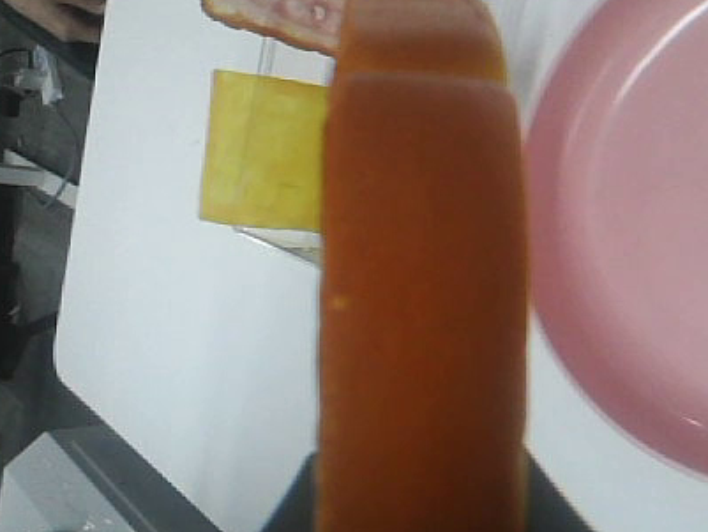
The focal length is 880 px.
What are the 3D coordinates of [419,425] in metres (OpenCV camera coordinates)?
(0.006, 0.014, 0.075)

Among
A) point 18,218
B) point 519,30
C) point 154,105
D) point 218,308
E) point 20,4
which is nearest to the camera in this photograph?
point 519,30

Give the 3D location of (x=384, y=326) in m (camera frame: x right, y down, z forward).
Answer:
(0.003, 0.005, 0.074)

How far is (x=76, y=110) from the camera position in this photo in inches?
96.95

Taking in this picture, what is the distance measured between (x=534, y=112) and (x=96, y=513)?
1072mm

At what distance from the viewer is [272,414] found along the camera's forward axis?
0.566m

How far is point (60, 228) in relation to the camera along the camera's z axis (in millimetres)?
2517

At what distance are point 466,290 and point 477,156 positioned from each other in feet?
0.039

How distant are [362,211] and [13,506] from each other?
1.537 metres

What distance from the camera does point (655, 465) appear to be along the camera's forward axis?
1.193ft

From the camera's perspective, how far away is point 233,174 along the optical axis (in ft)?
1.660

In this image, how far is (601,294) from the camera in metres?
0.376

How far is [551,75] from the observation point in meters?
0.374

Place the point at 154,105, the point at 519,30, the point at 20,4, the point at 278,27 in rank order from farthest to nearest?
the point at 20,4
the point at 154,105
the point at 278,27
the point at 519,30

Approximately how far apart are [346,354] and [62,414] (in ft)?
8.549

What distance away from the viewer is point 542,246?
1.259ft

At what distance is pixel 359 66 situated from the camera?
0.085m

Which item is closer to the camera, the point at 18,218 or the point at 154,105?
the point at 154,105

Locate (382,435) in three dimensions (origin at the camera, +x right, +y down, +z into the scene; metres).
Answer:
(0.002, 0.015, 0.075)

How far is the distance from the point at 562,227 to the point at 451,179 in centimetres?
32.3

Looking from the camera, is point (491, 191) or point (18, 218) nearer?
point (491, 191)

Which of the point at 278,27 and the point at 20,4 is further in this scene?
the point at 20,4

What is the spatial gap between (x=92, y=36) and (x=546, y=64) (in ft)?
2.620
